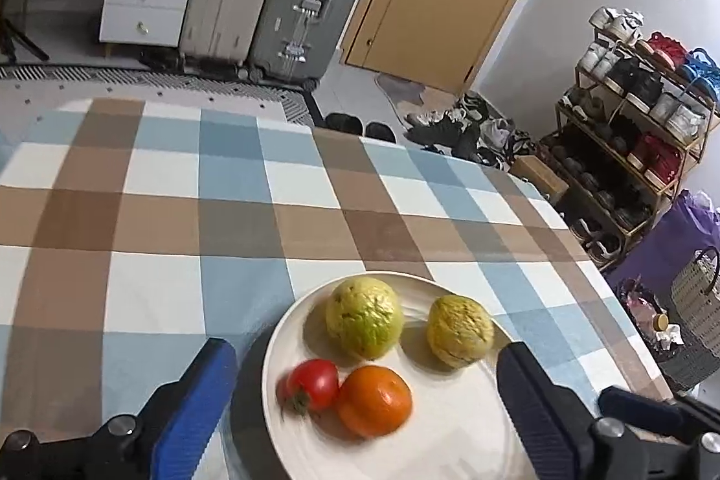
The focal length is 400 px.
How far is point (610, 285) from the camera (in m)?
1.363
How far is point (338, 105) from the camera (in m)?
1.672
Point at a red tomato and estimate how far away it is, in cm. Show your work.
Pixel: (313, 385)
Edge pixels: (292, 371), (334, 401)
Apparent size = sqrt((334 - 292)**2 + (401 - 371)**2) = 52 px
Actual size ~ 2.7 cm
Depth = focal length * actual size / apparent size = 400 * 2.7 / 52 = 20.8 cm
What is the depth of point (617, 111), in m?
1.412
